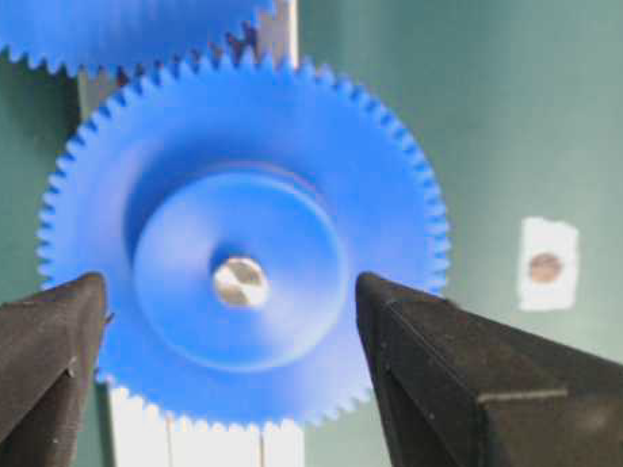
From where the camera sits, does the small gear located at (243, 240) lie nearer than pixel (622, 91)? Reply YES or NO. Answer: YES
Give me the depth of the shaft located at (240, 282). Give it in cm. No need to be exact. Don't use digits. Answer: twenty centimetres
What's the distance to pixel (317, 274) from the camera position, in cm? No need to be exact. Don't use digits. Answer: twenty centimetres
